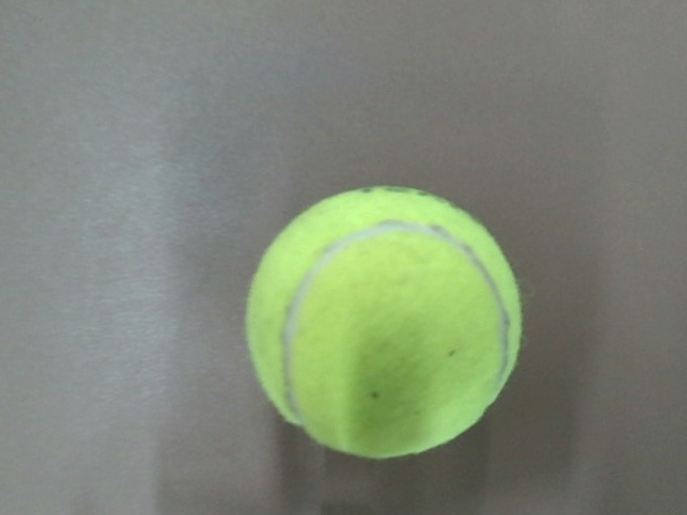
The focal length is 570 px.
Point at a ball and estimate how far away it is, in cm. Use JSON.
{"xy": [382, 315], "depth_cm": 11.7}
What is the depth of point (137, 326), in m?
0.16
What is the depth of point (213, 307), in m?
0.16
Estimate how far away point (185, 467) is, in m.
0.16
